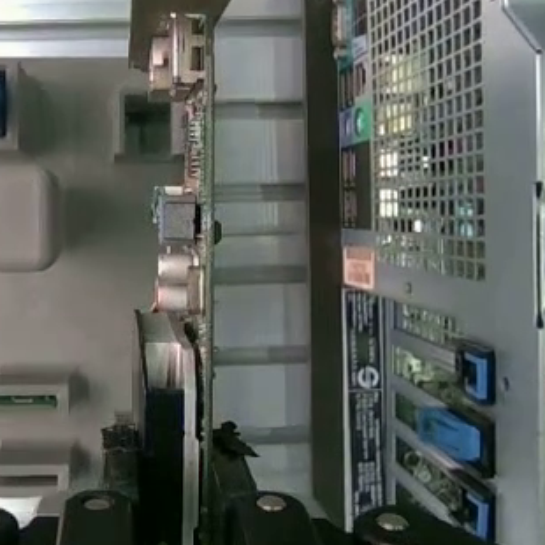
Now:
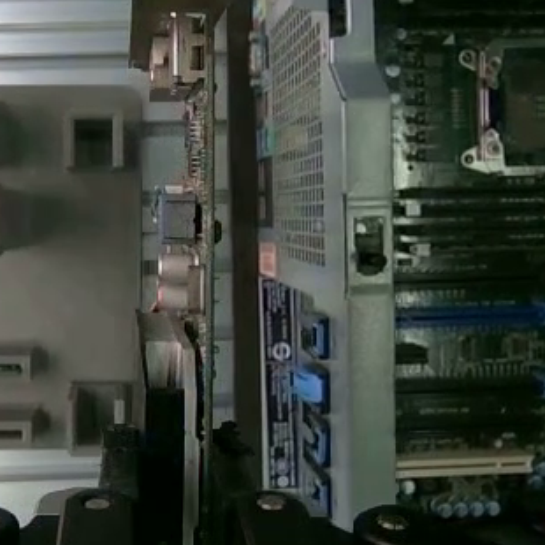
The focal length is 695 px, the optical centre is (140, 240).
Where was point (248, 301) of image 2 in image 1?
[329, 318]
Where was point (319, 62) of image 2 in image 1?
[478, 9]
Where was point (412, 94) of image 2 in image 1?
hidden
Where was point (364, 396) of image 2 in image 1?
out of view
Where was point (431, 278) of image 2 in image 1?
out of view
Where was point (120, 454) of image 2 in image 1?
on the gripper
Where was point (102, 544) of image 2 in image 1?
on the gripper
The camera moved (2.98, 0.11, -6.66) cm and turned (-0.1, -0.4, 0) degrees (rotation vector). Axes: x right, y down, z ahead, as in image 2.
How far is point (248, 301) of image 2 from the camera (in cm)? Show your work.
In image 1: (329, 318)
Lens distortion: small
With the camera's turn undone = (329, 318) rotated by (0.1, 0.4, 0) degrees = (334, 317)
Shift in x = 334 - 248 = 86 px
Pixels from centre = 334 - 140 = 194 px
Depth = (focal length * move right - pixels from centre * move ahead) / shift = (695 * 2.98 - 194 * (-6.66)) / 86 = (2071.1 - (-1292.04)) / 86 = 3363.14 / 86 = 39.1 cm
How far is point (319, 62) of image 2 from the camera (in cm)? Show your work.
In image 1: (478, 9)
Lens distortion: small
With the camera's turn undone = (478, 9) rotated by (0.1, 0.4, 0) degrees = (484, 7)
Shift in x = 484 - 319 = 165 px
Pixels from centre = 484 - 140 = 344 px
Depth = (focal length * move right - pixels from centre * move ahead) / shift = (695 * 2.98 - 344 * (-6.66)) / 165 = (2071.1 - (-2291.04)) / 165 = 4362.14 / 165 = 26.4 cm
